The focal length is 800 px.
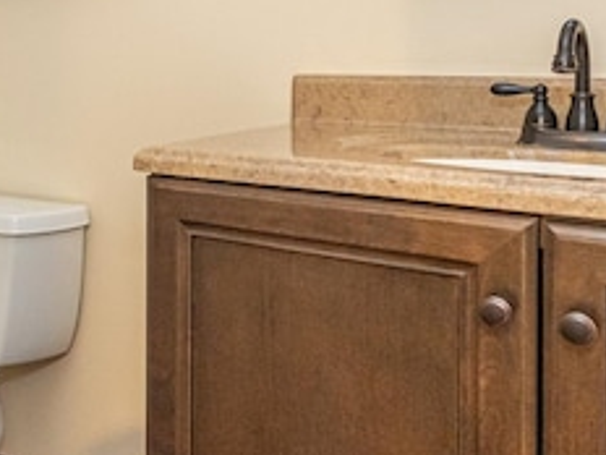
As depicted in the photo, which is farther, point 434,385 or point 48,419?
point 48,419

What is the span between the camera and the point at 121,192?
176 centimetres

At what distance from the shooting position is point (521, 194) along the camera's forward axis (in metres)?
0.96

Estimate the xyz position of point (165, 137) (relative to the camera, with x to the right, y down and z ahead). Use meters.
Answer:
(-0.29, -0.19, 1.70)

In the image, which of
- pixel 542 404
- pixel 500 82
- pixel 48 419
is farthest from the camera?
pixel 48 419

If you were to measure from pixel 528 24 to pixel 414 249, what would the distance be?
1.93 feet

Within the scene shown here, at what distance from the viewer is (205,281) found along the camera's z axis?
3.78 feet

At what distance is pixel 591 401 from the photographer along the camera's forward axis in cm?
97

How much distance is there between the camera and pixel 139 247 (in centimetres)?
177

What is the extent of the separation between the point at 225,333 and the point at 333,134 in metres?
0.46

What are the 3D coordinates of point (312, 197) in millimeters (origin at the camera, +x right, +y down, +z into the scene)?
(7, -40, 1063)

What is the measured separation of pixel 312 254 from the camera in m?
1.07

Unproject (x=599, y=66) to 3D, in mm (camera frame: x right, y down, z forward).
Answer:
(444, -259, 1390)

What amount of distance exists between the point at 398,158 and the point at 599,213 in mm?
320

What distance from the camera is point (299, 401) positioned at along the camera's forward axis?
1.12m

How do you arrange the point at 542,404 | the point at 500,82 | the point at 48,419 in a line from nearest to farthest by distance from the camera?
the point at 542,404 → the point at 500,82 → the point at 48,419

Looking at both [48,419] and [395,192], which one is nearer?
[395,192]

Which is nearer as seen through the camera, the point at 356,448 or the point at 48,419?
the point at 356,448

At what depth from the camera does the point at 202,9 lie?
1622 millimetres

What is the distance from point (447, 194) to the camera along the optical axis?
39.0 inches

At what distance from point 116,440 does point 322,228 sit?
1041 mm

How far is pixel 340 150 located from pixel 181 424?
0.46 meters

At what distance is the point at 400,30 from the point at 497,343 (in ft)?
2.25
